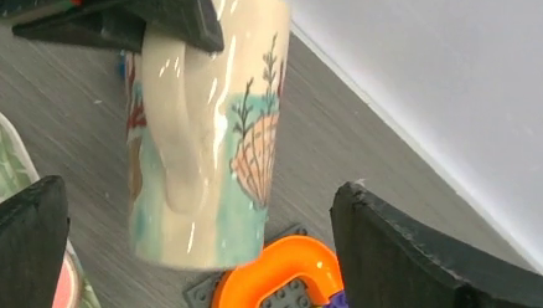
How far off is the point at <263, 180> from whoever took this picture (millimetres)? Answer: 271 mm.
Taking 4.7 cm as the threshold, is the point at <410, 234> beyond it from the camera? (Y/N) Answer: Y.
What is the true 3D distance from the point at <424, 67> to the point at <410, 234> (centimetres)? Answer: 47.3 cm.
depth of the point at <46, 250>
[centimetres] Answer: 12.5 cm.
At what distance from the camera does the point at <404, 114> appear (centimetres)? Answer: 59.9 cm.
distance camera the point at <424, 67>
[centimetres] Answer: 55.1 cm.
